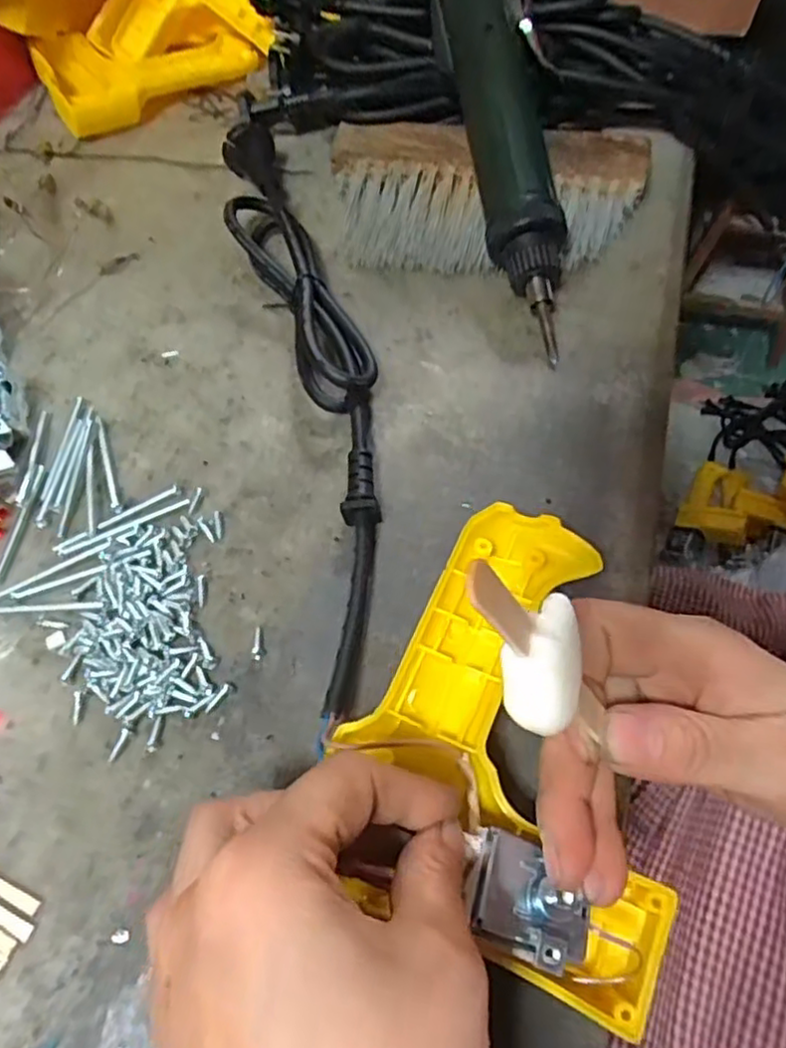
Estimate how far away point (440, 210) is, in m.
0.39
